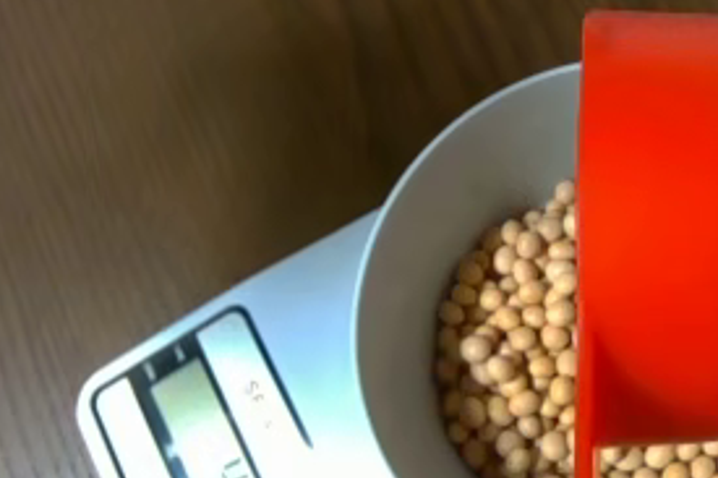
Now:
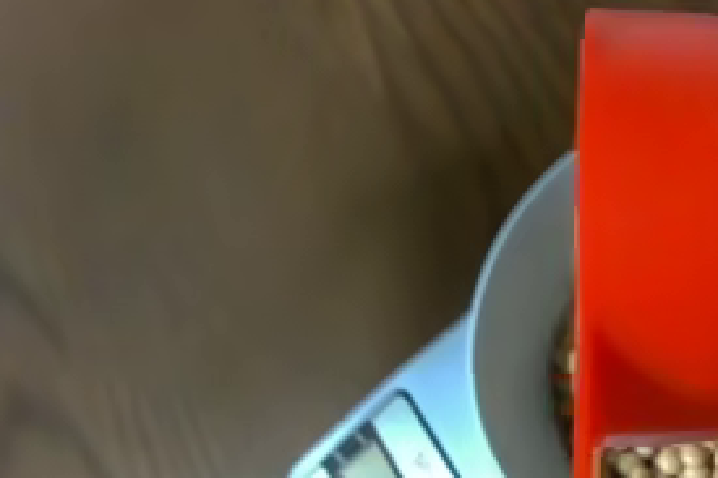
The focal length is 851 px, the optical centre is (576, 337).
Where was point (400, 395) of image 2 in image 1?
[236, 311]
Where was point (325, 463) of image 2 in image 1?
[129, 375]
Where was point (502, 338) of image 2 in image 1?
[392, 280]
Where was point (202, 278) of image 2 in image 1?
out of view
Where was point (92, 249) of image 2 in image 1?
out of view
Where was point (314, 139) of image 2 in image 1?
out of view
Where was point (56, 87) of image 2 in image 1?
out of view
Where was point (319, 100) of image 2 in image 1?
out of view
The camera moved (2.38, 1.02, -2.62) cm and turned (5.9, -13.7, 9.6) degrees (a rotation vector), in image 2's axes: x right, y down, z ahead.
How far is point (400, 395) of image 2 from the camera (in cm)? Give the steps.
Same point in image 1: (236, 311)
Lens distortion: small
With the camera's turn undone = (236, 311) rotated by (-5.9, 13.7, -9.6) degrees = (461, 435)
Shift in x = 461 - 400 = 61 px
Pixels from centre = 461 - 576 = -115 px
Depth = (focal length * move right - pixels from centre * move ahead) / shift = (851 * 2.38 - (-115) * (-2.62)) / 61 = (2025.38 - 301.3) / 61 = 1724.08 / 61 = 28.3 cm
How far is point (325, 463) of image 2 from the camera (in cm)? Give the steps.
Same point in image 1: (129, 375)
Lens distortion: small
With the camera's turn undone = (129, 375) rotated by (-5.9, 13.7, -9.6) degrees = (377, 509)
Shift in x = 377 - 325 = 52 px
Pixels from centre = 377 - 576 = -199 px
Depth = (focal length * move right - pixels from centre * move ahead) / shift = (851 * 2.38 - (-199) * (-2.62)) / 52 = (2025.38 - 521.38) / 52 = 1504 / 52 = 28.9 cm
